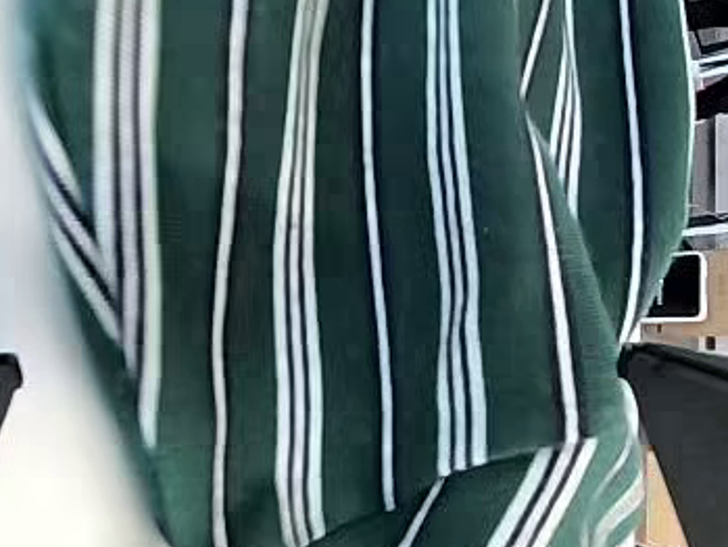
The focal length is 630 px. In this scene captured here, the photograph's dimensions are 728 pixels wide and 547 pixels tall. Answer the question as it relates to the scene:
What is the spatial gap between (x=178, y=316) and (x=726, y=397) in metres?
0.09

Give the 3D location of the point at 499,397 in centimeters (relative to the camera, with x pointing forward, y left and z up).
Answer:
(13.0, -2.8, -2.6)

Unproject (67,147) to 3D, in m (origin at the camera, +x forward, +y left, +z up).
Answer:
(0.105, 0.050, 0.021)

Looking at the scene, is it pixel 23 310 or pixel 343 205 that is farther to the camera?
pixel 343 205

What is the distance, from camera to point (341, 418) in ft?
0.43

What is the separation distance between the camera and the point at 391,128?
14.0 cm

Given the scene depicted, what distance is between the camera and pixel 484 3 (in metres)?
0.15

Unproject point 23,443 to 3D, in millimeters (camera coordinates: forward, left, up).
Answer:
(100, 55, -27)

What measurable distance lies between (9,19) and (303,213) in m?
0.06

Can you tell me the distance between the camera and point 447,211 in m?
0.14

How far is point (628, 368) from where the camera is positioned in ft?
0.32

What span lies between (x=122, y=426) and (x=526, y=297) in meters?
0.08

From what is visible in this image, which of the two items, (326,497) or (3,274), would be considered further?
(326,497)

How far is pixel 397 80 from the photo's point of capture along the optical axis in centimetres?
14.2

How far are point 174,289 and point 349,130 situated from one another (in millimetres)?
52

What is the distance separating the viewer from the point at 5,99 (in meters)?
0.10

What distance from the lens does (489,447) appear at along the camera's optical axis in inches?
5.11

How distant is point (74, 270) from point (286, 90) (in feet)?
0.18

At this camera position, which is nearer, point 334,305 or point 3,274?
point 3,274

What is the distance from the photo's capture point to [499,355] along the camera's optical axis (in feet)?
0.43

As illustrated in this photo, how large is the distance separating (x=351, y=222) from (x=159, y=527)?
72 millimetres
